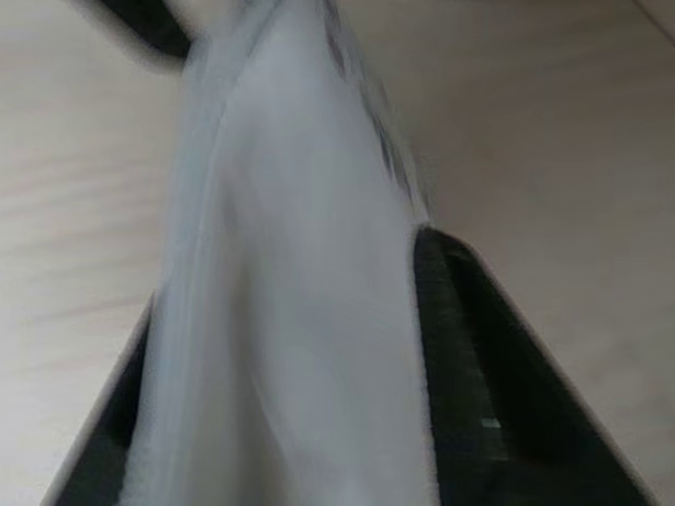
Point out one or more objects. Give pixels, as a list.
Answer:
- white bag (283, 198)

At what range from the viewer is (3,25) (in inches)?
12.75

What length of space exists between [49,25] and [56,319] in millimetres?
155

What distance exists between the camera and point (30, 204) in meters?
0.277

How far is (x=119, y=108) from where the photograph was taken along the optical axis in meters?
0.300

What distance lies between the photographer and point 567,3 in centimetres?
33.2

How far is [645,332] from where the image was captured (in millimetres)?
249

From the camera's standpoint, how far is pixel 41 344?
0.803 ft

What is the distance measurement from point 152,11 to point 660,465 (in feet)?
0.643

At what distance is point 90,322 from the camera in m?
0.248

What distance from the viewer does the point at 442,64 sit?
1.031ft

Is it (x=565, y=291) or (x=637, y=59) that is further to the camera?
(x=637, y=59)

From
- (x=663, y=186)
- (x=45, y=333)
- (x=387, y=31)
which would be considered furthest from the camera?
(x=387, y=31)

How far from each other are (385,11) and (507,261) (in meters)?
0.138

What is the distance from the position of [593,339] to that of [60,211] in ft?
0.666

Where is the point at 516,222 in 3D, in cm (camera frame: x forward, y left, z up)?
(27.2, -6.6, 1.2)

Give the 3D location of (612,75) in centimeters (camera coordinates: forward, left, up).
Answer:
(31.1, -11.5, 7.5)

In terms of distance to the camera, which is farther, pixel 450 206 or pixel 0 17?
pixel 0 17
